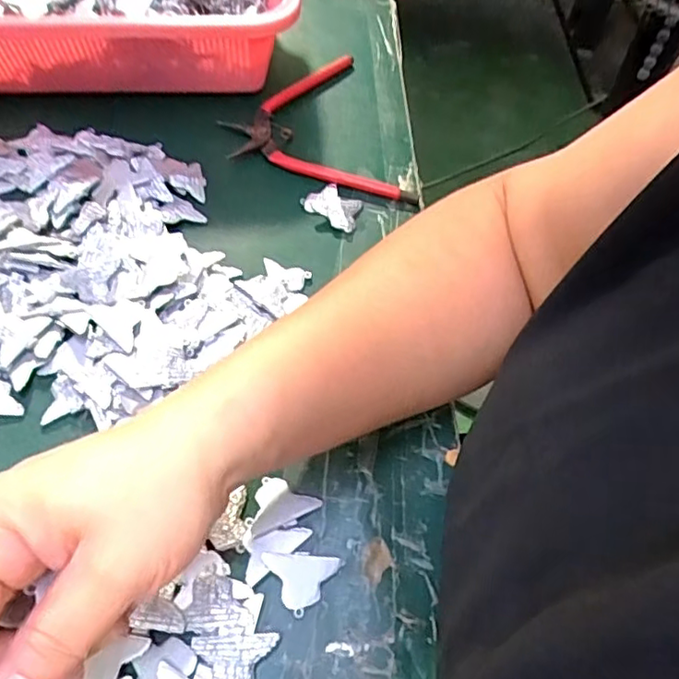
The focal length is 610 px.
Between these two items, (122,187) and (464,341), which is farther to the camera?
(122,187)

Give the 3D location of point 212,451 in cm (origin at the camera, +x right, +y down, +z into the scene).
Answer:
(-4.5, 4.0, 21.8)

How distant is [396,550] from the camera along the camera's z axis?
0.948 feet

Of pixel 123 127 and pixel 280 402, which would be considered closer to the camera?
pixel 280 402

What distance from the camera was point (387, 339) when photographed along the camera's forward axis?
0.269m

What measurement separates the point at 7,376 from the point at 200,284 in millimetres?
111

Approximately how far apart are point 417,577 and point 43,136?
1.196 ft

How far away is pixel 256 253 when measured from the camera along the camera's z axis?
14.98 inches

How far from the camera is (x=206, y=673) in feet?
0.833

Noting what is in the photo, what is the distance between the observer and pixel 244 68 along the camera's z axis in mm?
426

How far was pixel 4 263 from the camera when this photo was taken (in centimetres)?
34.6

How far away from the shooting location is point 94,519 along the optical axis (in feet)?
0.620

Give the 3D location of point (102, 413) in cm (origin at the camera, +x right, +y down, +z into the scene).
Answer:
(-12.0, 3.8, 31.0)

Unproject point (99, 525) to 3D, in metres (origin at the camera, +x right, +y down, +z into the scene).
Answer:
(-0.075, 0.058, 0.189)

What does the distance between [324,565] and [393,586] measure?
0.033 meters

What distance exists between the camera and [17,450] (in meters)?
0.303

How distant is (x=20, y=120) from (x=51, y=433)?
24.5 cm

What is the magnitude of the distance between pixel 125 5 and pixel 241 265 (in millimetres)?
184

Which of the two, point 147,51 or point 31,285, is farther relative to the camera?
point 147,51

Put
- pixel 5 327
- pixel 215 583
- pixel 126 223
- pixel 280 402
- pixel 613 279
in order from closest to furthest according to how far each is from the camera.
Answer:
pixel 613 279
pixel 280 402
pixel 215 583
pixel 5 327
pixel 126 223

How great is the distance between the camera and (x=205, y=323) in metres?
0.330

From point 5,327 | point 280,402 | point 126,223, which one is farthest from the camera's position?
point 126,223

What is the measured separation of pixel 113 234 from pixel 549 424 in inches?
10.94
